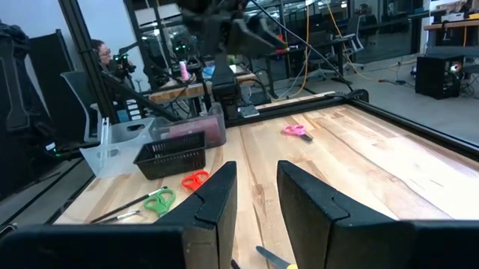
Say the move that gets the fingers lined up with the green scissors located at x=155, y=204. Use a full sentence. Depth aside, aligning with the green scissors located at x=155, y=204 needs a move of 6 inches left and 8 inches down.
What's the approach-axis offset to the green scissors located at x=155, y=204 from the fingertips? Use a full sentence. In the pointing direction, the distance still to close between the jaws and the green scissors located at x=155, y=204 is 10 inches.
